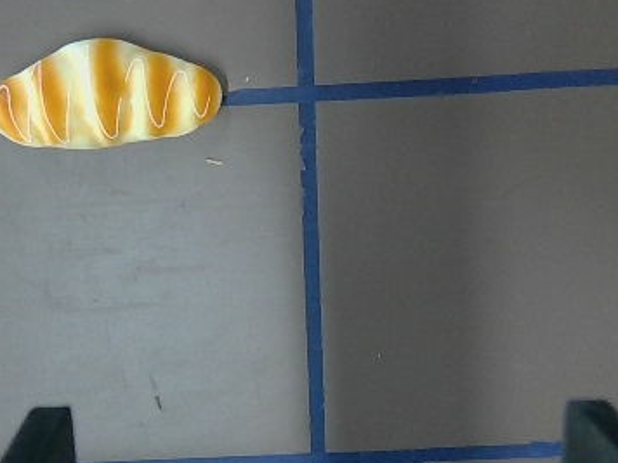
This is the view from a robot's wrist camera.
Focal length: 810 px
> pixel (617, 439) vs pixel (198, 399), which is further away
Pixel (198, 399).
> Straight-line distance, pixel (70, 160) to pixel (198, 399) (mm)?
174 mm.
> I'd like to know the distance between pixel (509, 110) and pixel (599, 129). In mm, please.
56 mm.
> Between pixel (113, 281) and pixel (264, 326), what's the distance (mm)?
100 mm.
